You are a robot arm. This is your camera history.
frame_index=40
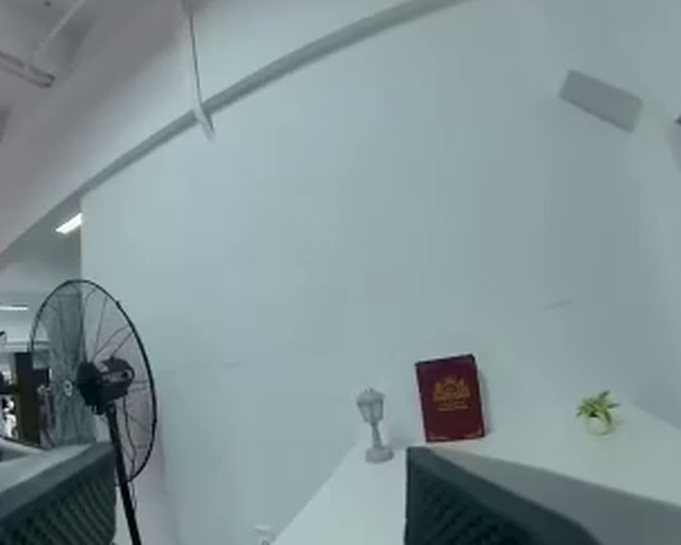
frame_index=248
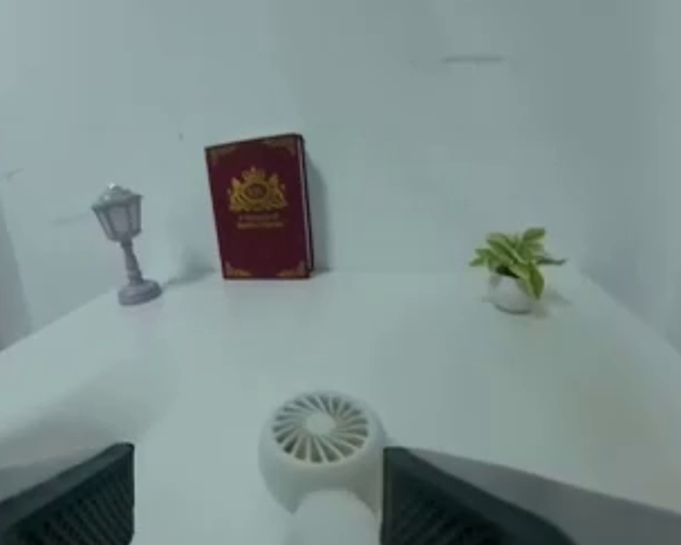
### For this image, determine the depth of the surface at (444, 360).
It's about 31.8 cm away.

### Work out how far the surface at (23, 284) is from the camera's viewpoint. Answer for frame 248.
The depth is 70.2 cm.

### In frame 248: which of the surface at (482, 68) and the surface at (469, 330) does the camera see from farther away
The surface at (482, 68) is the more distant one.

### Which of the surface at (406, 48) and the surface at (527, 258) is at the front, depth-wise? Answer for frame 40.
the surface at (527, 258)

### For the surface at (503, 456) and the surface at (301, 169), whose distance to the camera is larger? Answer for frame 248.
The surface at (301, 169) is further.

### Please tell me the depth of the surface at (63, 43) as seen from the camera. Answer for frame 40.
I'd say 161.8 cm.

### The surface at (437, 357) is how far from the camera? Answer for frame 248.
The camera is 32.2 cm from the surface at (437, 357).

